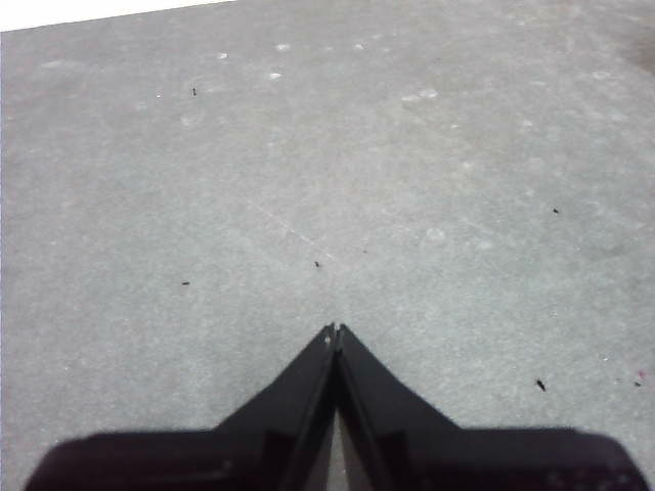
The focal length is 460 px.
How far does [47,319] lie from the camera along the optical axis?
242 millimetres

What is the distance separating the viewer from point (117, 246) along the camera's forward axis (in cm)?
28.2

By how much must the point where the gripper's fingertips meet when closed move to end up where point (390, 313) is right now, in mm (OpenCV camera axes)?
(28, 7, 98)

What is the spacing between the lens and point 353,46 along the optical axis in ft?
1.629

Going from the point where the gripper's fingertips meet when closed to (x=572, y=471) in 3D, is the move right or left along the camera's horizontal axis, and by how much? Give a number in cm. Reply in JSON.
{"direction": "right", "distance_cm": 2.7}

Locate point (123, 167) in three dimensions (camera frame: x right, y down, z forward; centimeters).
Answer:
(-15.8, -5.9, 34.7)

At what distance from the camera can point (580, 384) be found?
0.648 feet

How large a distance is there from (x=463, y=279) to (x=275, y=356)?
0.105 meters

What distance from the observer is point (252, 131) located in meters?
0.375

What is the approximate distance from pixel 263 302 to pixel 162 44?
16.65 inches

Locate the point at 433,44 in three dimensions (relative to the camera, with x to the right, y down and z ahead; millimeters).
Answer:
(102, -210, 485)

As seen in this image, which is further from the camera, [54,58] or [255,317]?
[54,58]

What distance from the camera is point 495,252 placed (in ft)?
0.848

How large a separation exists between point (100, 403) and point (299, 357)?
0.141 m

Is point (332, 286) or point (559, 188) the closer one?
point (332, 286)

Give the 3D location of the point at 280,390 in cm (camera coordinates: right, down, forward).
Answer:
(-1.1, 2.9, 9.2)

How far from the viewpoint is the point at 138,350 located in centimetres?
22.4

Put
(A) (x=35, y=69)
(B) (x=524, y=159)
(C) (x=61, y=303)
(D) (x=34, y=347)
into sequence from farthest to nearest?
(A) (x=35, y=69), (B) (x=524, y=159), (C) (x=61, y=303), (D) (x=34, y=347)

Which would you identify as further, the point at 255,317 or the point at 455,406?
the point at 255,317

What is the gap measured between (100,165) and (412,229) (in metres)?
0.239

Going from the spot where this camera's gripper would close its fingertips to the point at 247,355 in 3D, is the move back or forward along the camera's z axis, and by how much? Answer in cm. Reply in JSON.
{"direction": "forward", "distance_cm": 8.6}

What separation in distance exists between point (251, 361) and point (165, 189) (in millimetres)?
162

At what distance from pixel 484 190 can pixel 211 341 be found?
7.51 inches

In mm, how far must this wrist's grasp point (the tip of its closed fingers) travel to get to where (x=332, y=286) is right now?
114

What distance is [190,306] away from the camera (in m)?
0.243

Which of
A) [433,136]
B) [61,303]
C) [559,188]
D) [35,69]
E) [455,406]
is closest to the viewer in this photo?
[455,406]

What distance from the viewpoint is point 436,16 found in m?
0.546
